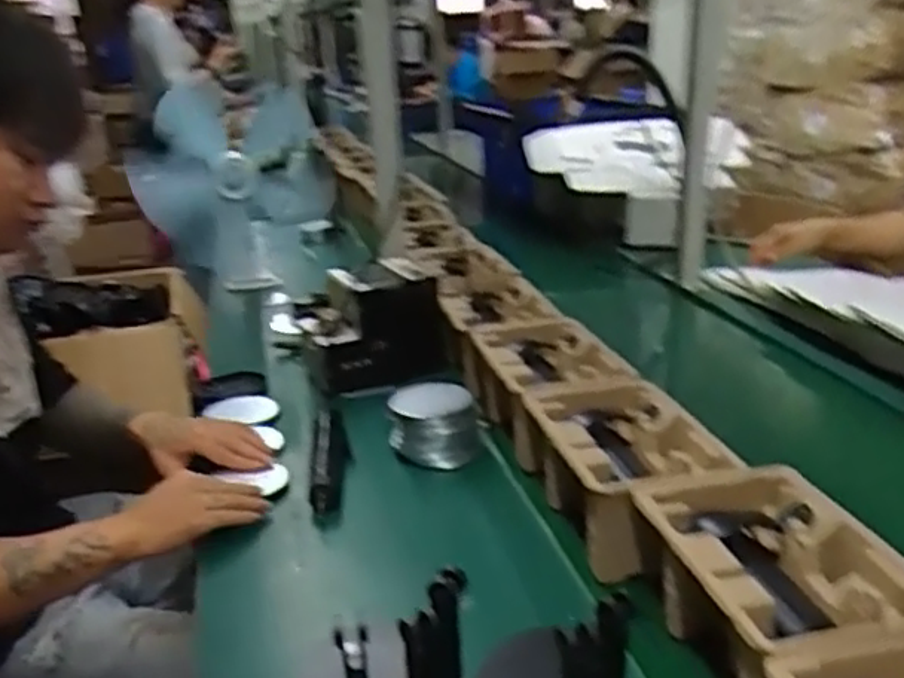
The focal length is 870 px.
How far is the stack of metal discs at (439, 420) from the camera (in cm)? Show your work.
Edge pixels: (389, 434), (479, 433)
Physical size ≈ 10.8 cm
Size in the image = √((479 − 389)² + (434 − 433)²) = 90 px
Depth = focal length × physical size ÷ size in the image = 870 × 10.8 ÷ 90 = 104.4 cm
